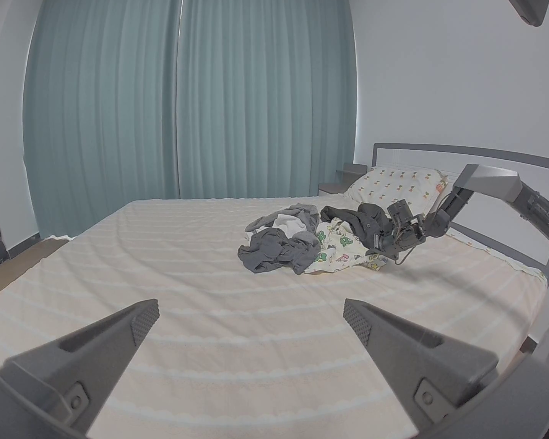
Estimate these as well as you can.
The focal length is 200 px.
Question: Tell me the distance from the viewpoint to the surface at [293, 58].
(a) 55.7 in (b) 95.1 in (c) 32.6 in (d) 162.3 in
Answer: a

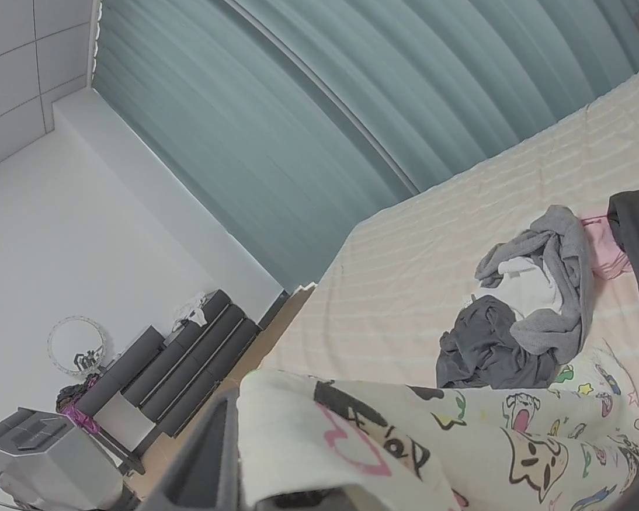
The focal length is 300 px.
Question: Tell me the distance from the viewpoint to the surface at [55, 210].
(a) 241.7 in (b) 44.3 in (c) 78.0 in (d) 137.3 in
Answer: c

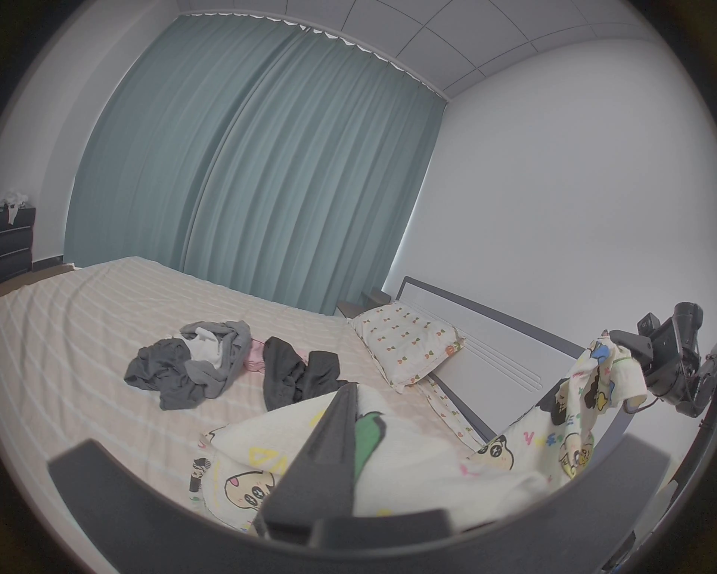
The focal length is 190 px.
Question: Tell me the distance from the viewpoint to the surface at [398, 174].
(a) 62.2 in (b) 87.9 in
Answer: a

